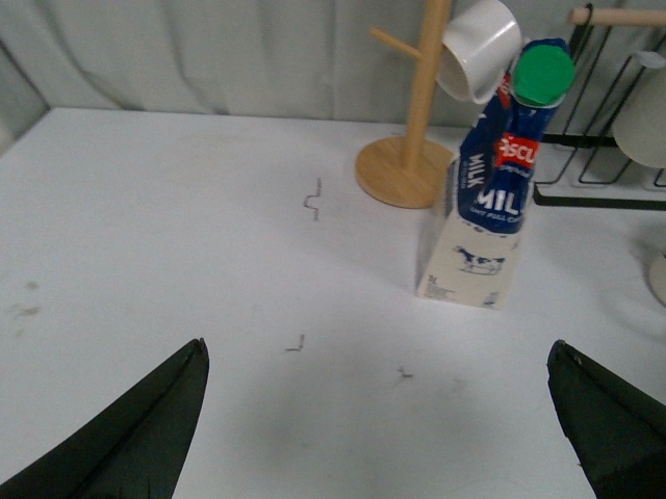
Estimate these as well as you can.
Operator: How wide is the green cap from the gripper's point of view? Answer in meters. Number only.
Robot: 0.030
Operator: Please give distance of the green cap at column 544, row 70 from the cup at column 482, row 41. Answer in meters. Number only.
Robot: 0.176
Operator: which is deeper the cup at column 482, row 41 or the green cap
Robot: cup
